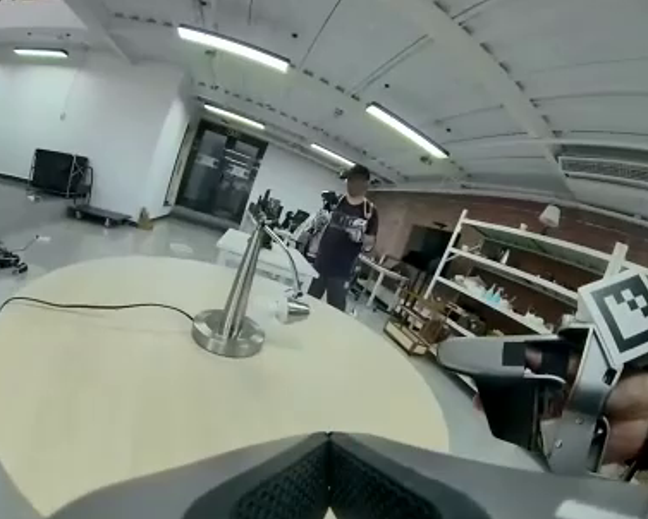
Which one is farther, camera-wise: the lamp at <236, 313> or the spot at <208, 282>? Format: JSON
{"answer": "spot at <208, 282>"}

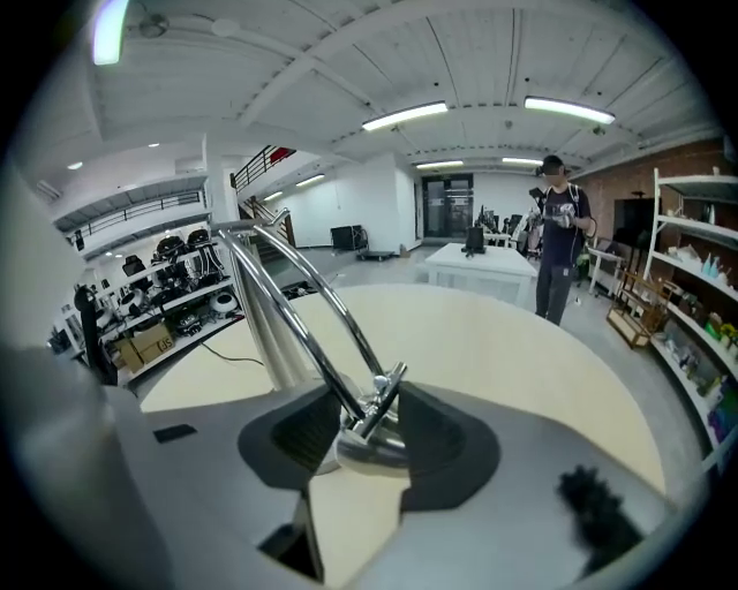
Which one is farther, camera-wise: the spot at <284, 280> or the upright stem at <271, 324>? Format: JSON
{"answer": "spot at <284, 280>"}

